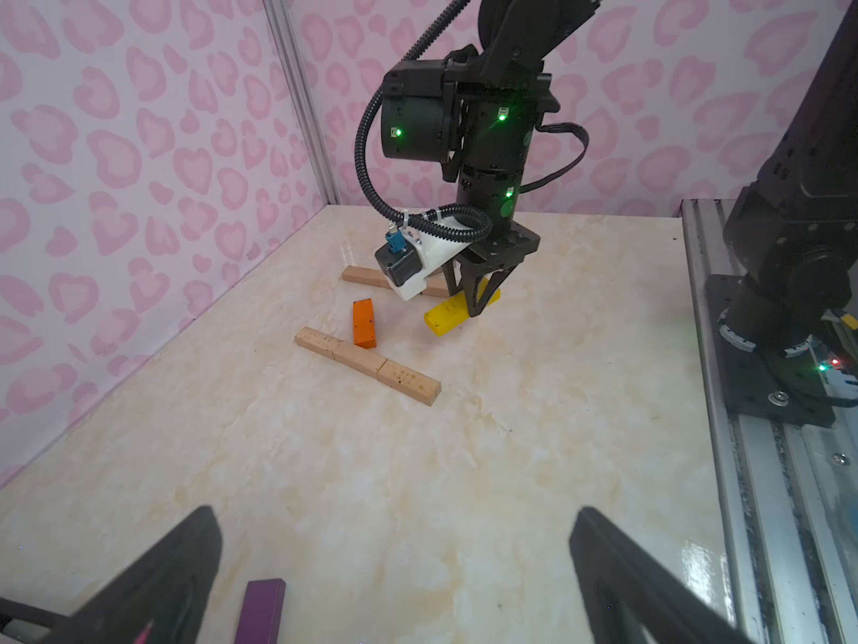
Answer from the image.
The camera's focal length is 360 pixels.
To move the view from the purple block at (264, 593) over to the yellow block at (446, 316), should the camera pan right or left?

right

Suppose a straight sweep across the picture passes the purple block at (264, 593) and then the yellow block at (446, 316). Does it end on the left or right side?

right

To make the orange block at (364, 338) as far from the camera as the purple block at (264, 593), which way would the orange block at (364, 338) need to move, away from the camera or toward the camera?

toward the camera

With focus locked on the orange block at (364, 338), does the purple block at (264, 593) sit in front of the focus or behind the focus?

in front of the focus

